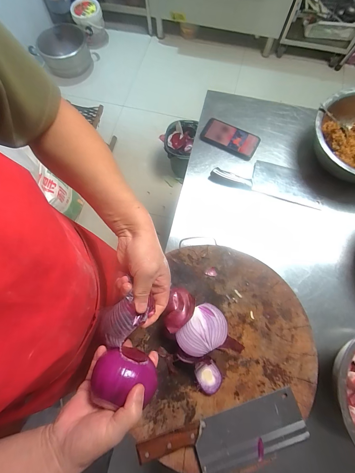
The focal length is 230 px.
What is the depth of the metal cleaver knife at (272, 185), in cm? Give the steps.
Opposite edges: (210, 171), (320, 201)
Real size parallel to the image plane ≈ 32.5 cm
Apparent size = √((320 - 210)² + (201 - 171)²) = 114 px
Distance = focal length · real size / apparent size = 230 · 32.5 / 114 = 65.6 cm
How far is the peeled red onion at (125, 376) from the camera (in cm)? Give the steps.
Opposite edges: (90, 378), (157, 377)
Real size parallel to the image plane ≈ 9.7 cm
Apparent size = √((157 - 90)² + (378 - 377)²) = 67 px
Distance = focal length · real size / apparent size = 230 · 9.7 / 67 = 33.3 cm
